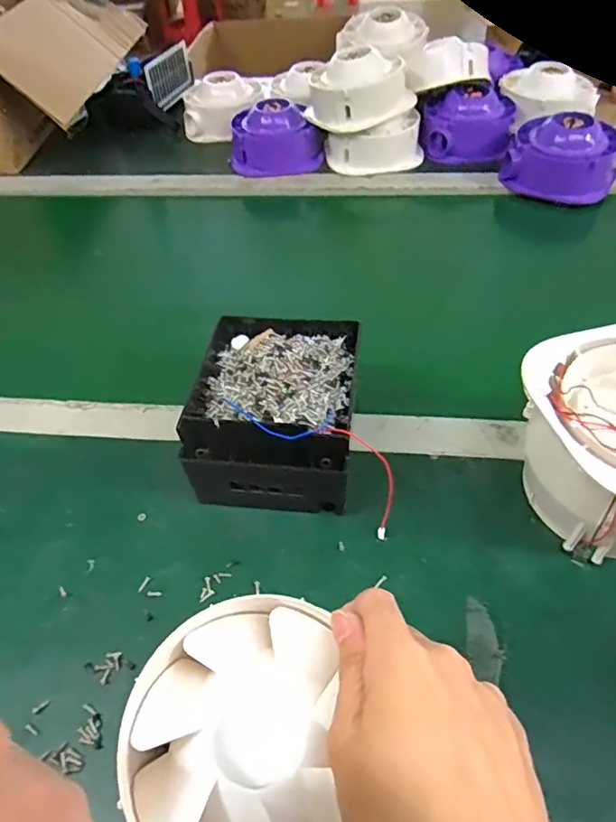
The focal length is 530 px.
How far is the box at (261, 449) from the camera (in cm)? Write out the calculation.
Opposite edges: (267, 318), (267, 509)
Physical size ≈ 15.1 cm
Apparent size = 509 - 318 = 191 px
Distance from the camera = focal length × physical size / apparent size = 530 × 15.1 / 191 = 41.9 cm
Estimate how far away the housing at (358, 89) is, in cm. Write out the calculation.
Opposite edges: (309, 90), (409, 91)
Physical size ≈ 13.8 cm
Apparent size = √((409 - 309)² + (91 - 90)²) = 100 px
Distance from the camera = focal length × physical size / apparent size = 530 × 13.8 / 100 = 73.1 cm
